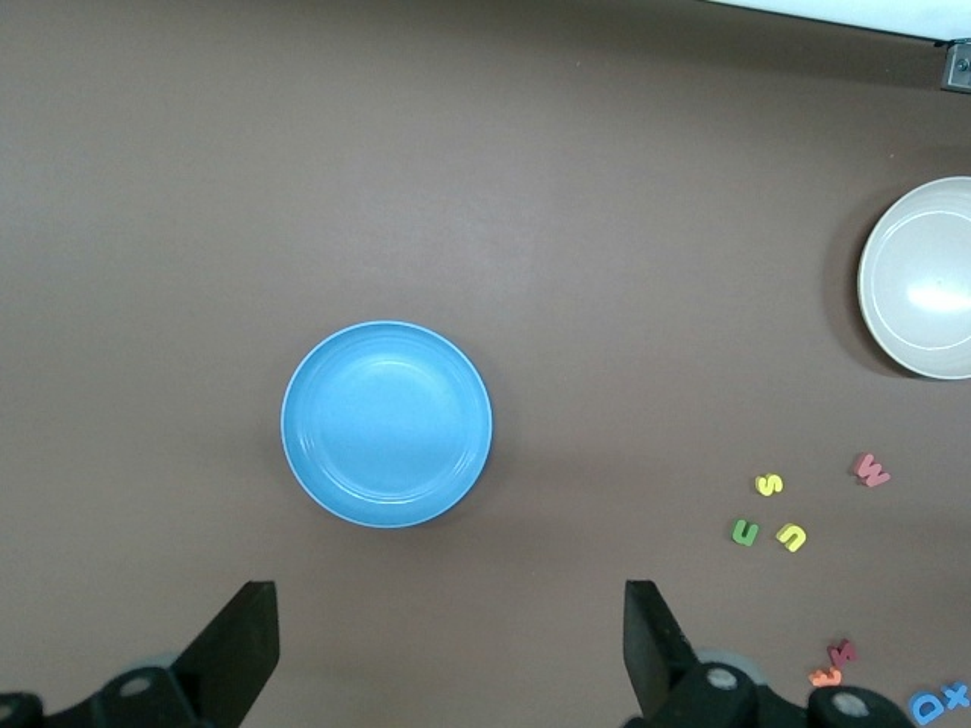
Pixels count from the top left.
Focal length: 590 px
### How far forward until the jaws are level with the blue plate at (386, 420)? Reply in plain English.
In the pointing direction, the distance still to close between the jaws and the blue plate is 40.8 centimetres.

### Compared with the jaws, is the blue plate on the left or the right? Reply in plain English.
With the gripper as reference, the blue plate sits to the left.

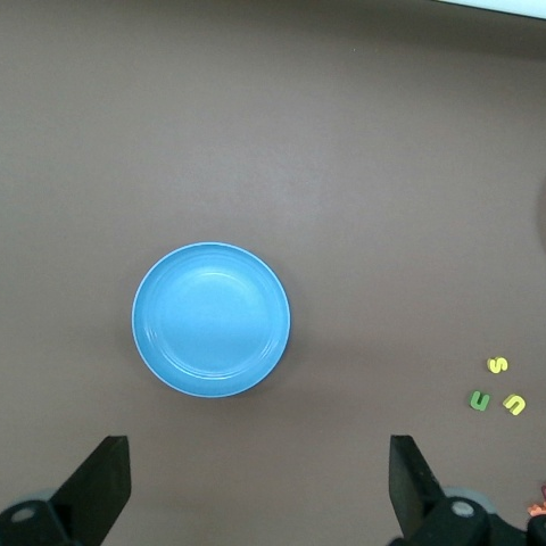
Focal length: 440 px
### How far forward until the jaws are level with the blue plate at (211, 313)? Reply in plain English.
In the pointing direction, the distance still to close between the jaws and the blue plate is 40.8 centimetres.

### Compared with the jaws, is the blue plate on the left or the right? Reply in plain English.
With the gripper as reference, the blue plate sits to the left.

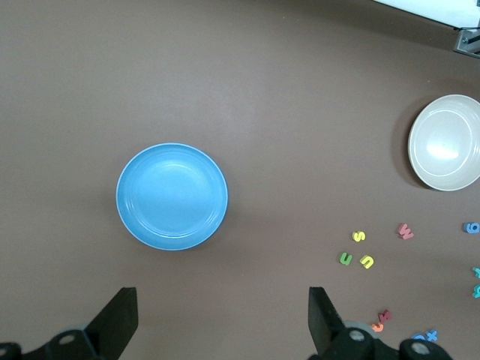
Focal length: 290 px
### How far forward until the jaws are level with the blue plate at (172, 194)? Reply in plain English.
In the pointing direction, the distance still to close between the jaws and the blue plate is 38.2 centimetres.

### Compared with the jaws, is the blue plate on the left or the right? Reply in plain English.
With the gripper as reference, the blue plate sits to the left.

